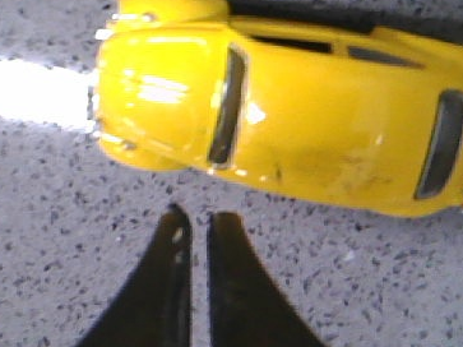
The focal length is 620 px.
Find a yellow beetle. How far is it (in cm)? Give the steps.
Pixel: (388, 121)
Endpoints: (285, 194), (317, 25)
Size in pixels = √((317 − 285)² + (194 − 25)²) = 172 px
Physical size ≈ 4.1 cm
Distance = focal length × physical size / size in pixels = 620 × 4.1 / 172 = 14.8 cm
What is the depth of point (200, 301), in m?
0.193
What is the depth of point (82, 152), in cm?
18.8
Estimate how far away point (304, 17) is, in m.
0.176
